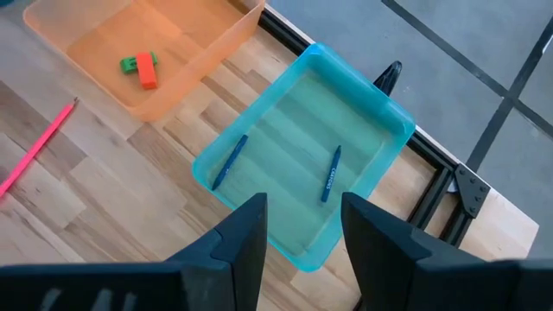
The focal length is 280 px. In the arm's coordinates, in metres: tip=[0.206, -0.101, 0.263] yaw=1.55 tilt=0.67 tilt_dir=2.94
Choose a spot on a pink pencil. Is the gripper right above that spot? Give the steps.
Pink pencil: at (15, 173)
Where the gripper would land: (261, 229)
Gap right in the picture ≈ -0.303 m
Gap up in the picture ≈ 0.063 m
Picture right, in the arm's axes = (cos(yaw), sin(yaw)) = (cos(1.55), sin(1.55)) = (0.021, 1.000)
Picture up, in the arm's axes = (-sin(yaw), cos(yaw)) = (-1.000, 0.021)
Move = gap right × picture right + gap up × picture up = -0.303 × (0.021, 1.000) + 0.063 × (-1.000, 0.021) = (-0.069, -0.302) m
New position = tip + move = (0.206, -0.101) + (-0.069, -0.302) = (0.137, -0.403) m
Distance to move = √((-0.069)² + (-0.302)²) = 0.310 m
Lined up (within 0.02 m)? 0.310 ≥ 0.02, so no
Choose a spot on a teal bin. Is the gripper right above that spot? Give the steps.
Teal bin: at (321, 111)
Where the gripper would land: (261, 229)
Gap right in the picture ≈ 0.090 m
Gap up in the picture ≈ 0.181 m
Picture right, in the arm's axes = (cos(yaw), sin(yaw)) = (cos(1.55), sin(1.55)) = (0.021, 1.000)
Picture up, in the arm's axes = (-sin(yaw), cos(yaw)) = (-1.000, 0.021)
Move = gap right × picture right + gap up × picture up = 0.090 × (0.021, 1.000) + 0.181 × (-1.000, 0.021) = (-0.179, 0.094) m
New position = tip + move = (0.206, -0.101) + (-0.179, 0.094) = (0.027, -0.007) m
Distance to move = √((-0.179)² + 0.094²) = 0.202 m
Lined up (within 0.02 m)? 0.202 ≥ 0.02, so no
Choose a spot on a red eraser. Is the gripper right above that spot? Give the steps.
Red eraser: at (144, 61)
Where the gripper would land: (261, 229)
Gap right in the picture ≈ -0.174 m
Gap up in the picture ≈ 0.226 m
Picture right, in the arm's axes = (cos(yaw), sin(yaw)) = (cos(1.55), sin(1.55)) = (0.021, 1.000)
Picture up, in the arm's axes = (-sin(yaw), cos(yaw)) = (-1.000, 0.021)
Move = gap right × picture right + gap up × picture up = -0.174 × (0.021, 1.000) + 0.226 × (-1.000, 0.021) = (-0.230, -0.169) m
New position = tip + move = (0.206, -0.101) + (-0.230, -0.169) = (-0.024, -0.270) m
Distance to move = √((-0.230)² + (-0.169)²) = 0.285 m
Lined up (within 0.02 m)? 0.285 ≥ 0.02, so no
